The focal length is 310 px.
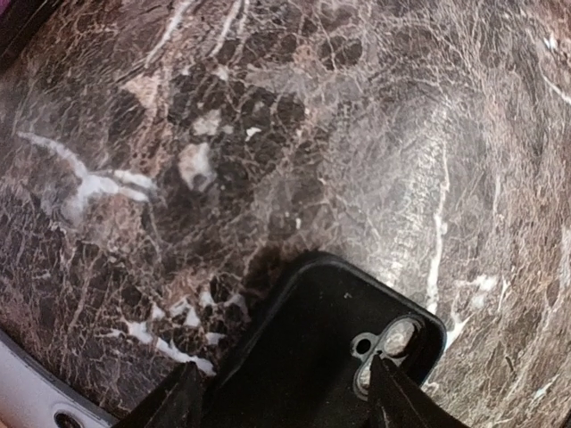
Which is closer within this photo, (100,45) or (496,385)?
(100,45)

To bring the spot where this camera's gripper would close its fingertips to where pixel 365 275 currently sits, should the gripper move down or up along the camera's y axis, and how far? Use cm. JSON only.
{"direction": "up", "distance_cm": 3.2}

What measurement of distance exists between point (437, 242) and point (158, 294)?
0.111 metres

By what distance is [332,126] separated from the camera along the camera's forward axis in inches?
4.19

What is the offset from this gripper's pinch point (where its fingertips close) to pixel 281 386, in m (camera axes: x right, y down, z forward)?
(-0.001, 0.012, 0.014)

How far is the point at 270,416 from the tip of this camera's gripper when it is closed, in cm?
3.2

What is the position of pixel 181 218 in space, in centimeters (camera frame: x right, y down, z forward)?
(-3.4, 0.1, 10.3)

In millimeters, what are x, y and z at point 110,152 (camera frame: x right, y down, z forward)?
(-61, -23, 99)

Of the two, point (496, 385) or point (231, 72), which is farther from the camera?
point (496, 385)

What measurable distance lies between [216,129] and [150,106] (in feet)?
0.087

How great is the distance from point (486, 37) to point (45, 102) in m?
0.207

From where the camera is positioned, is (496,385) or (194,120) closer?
(194,120)

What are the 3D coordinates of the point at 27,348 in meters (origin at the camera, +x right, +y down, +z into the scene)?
(-0.115, 0.061, 0.098)

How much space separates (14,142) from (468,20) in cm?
21.8

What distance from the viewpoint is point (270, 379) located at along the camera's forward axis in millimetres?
106

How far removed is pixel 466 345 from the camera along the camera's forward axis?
0.389 feet

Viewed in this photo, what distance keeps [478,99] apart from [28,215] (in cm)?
20.1

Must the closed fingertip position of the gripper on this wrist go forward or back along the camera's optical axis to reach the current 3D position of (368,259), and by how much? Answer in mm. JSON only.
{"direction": "forward", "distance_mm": 18}

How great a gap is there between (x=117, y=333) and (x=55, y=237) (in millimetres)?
45

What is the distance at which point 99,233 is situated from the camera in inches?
3.94

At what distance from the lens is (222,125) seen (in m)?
0.103

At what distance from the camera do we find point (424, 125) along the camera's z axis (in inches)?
4.34

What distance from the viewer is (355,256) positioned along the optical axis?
0.361 ft

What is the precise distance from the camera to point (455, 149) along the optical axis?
0.368 feet

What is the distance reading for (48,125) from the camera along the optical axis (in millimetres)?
95
